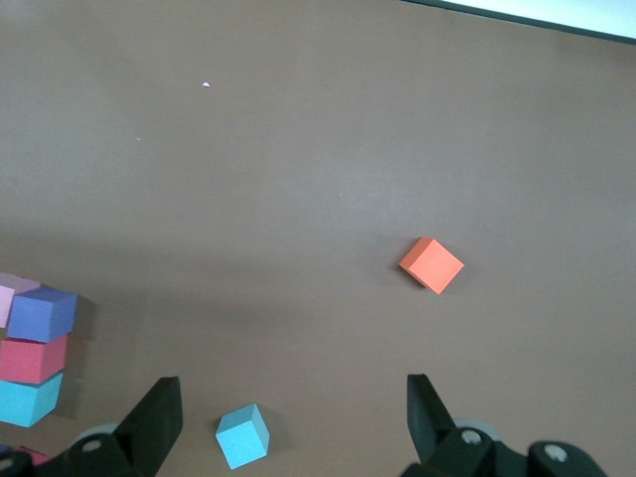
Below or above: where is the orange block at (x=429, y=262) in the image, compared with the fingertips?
Above
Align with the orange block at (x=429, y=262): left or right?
Right
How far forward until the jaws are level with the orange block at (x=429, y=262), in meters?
~0.402 meters
